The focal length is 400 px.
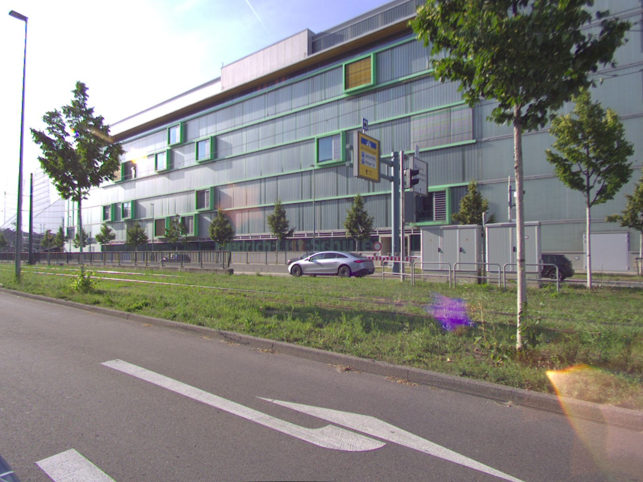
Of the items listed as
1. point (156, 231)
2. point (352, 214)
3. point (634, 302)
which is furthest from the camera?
point (156, 231)

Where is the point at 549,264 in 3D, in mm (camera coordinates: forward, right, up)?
(12715, 6871, -680)

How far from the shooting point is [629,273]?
93.3 feet

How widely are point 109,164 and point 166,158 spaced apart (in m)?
55.3

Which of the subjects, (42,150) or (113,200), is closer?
(42,150)

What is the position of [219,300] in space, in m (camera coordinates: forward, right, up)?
(10.98, -2.84, -1.61)

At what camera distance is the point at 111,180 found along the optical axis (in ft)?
40.8

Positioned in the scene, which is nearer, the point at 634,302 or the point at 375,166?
the point at 634,302

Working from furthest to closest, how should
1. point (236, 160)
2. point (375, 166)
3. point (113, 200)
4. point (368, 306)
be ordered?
point (113, 200) > point (236, 160) > point (375, 166) > point (368, 306)

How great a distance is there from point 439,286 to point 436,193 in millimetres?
24439

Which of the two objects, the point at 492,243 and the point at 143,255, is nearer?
the point at 492,243

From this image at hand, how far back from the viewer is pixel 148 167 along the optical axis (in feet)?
222

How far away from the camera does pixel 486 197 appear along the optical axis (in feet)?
118

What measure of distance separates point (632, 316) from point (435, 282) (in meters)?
7.72

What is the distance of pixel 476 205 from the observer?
31.0 m

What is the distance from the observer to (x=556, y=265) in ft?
41.2

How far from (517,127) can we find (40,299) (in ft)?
39.2

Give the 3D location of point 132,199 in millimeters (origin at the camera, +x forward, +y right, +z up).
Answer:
(70986, -34578, 7377)

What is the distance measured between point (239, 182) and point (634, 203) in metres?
41.4

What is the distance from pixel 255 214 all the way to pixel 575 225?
3439cm

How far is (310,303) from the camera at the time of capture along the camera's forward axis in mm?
10805

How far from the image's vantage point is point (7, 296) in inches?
475

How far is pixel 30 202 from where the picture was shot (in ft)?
134
